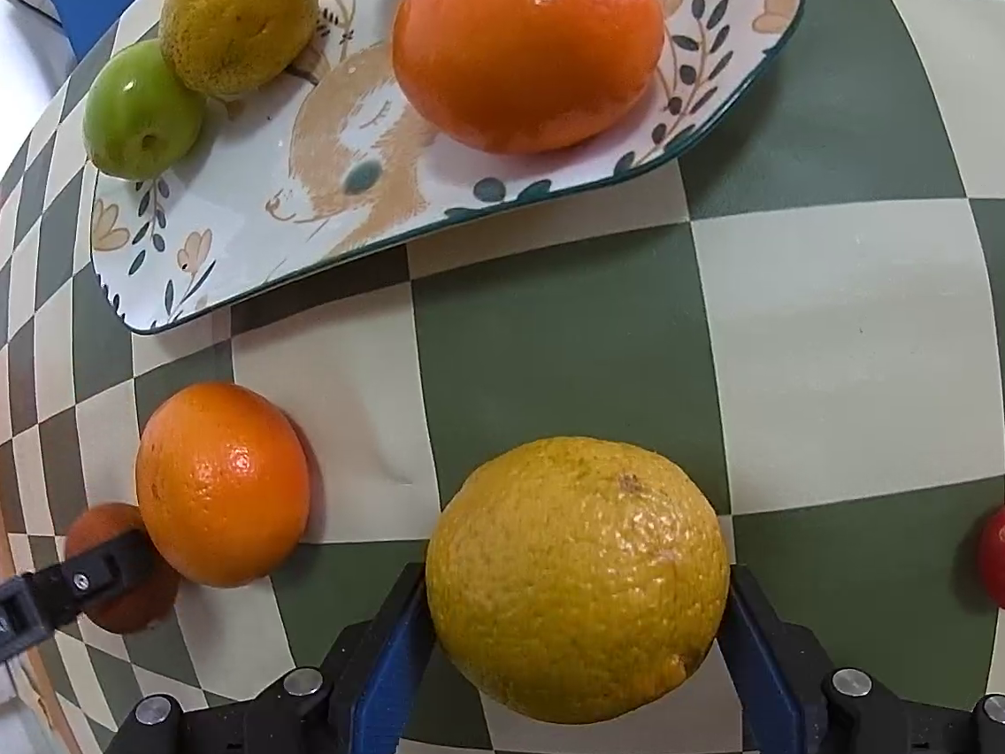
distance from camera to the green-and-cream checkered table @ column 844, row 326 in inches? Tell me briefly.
The depth is 4.7 in.
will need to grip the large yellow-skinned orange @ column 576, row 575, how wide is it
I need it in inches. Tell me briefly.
Around 2.2 in across.
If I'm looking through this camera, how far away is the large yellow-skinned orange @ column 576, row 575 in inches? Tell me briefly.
3.3 in, roughly.
